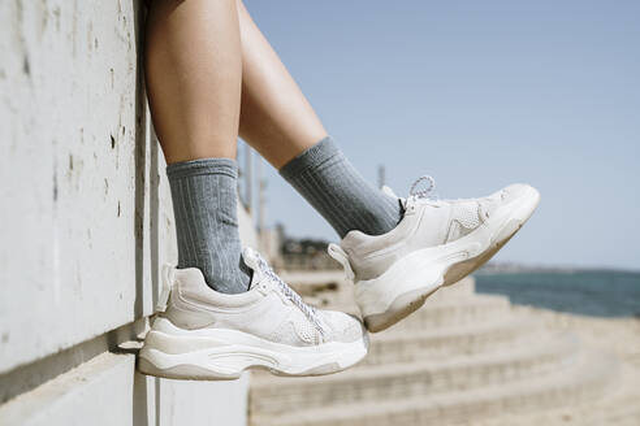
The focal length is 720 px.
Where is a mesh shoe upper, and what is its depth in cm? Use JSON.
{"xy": [256, 308], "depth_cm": 89.9}
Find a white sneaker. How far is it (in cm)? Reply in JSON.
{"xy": [245, 329], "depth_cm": 88.9}
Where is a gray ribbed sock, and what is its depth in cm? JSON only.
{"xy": [208, 221], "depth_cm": 86.7}
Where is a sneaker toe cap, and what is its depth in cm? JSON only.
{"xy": [344, 326], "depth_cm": 99.3}
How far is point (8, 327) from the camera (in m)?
0.57
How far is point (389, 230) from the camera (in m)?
1.07
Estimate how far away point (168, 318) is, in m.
0.86
